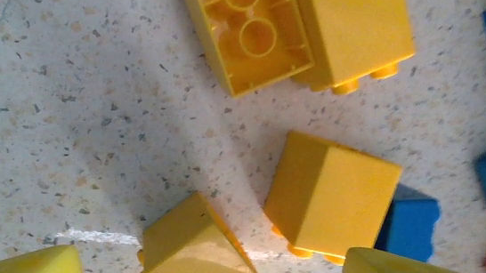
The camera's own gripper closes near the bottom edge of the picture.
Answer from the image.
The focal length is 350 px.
How far away does the small sloped yellow brick sit from the point where this was shot, in millimeters? Just the number. -> 116
How far across, left or right, is the small sloped yellow brick from the jaws, in millimeters? Just the number. Use signs: + is right. -> -4
